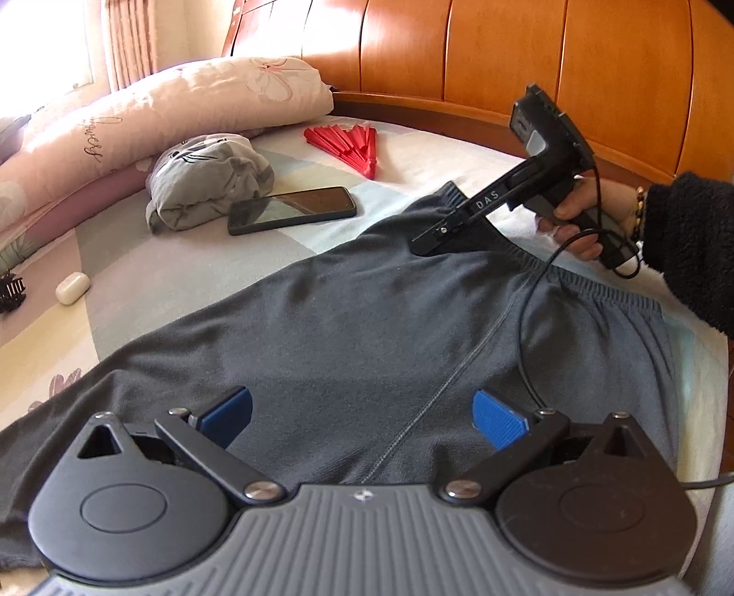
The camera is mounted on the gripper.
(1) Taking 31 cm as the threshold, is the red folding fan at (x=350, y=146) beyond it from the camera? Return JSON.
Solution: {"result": true}
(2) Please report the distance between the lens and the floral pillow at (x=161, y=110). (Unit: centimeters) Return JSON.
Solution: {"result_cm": 48.7}
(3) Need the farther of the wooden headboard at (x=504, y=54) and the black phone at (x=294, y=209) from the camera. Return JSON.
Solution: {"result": "wooden headboard"}
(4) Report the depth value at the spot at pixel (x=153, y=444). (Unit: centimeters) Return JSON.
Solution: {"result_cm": 8.2}
